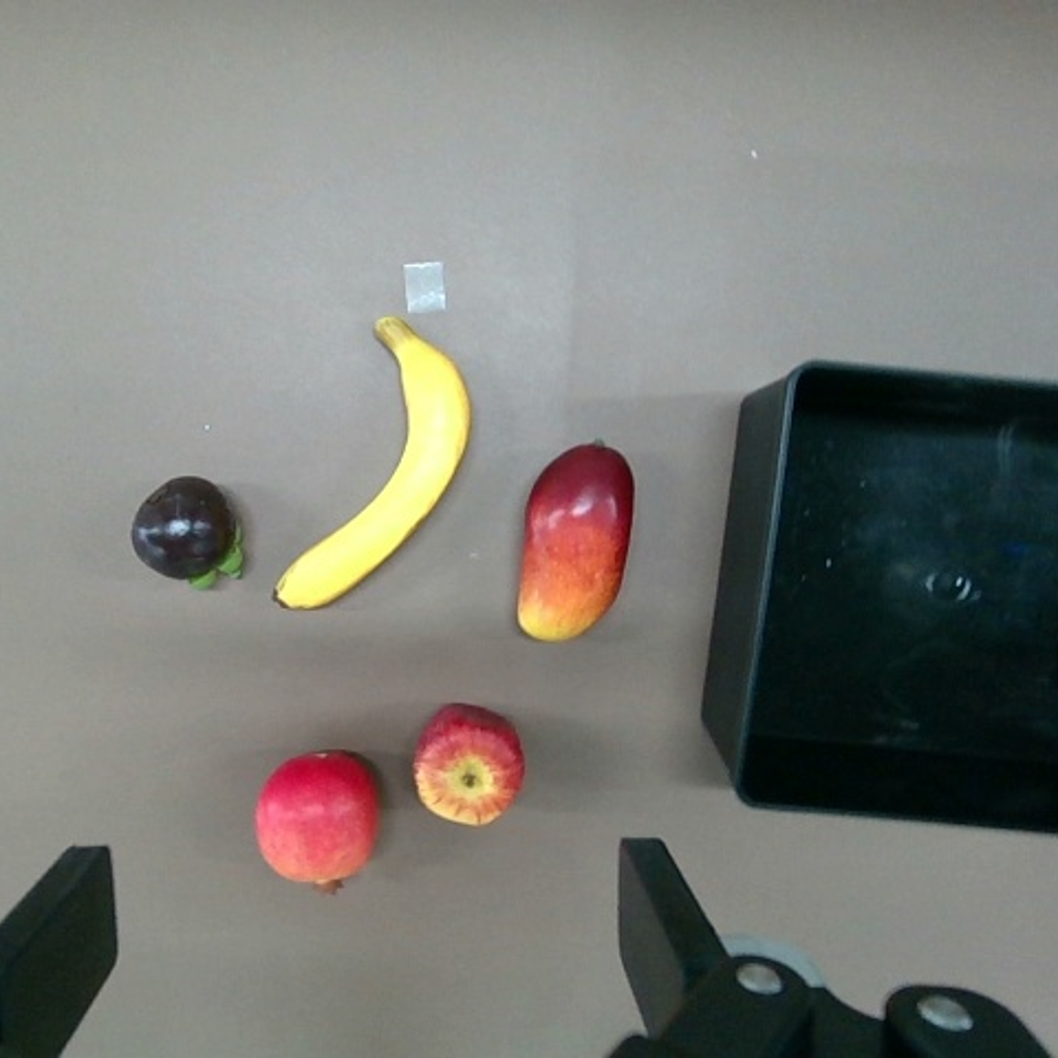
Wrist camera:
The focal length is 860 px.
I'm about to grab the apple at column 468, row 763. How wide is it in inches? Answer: Roughly 2.6 inches.
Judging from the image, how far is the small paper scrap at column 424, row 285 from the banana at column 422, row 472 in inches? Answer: Roughly 4.7 inches.
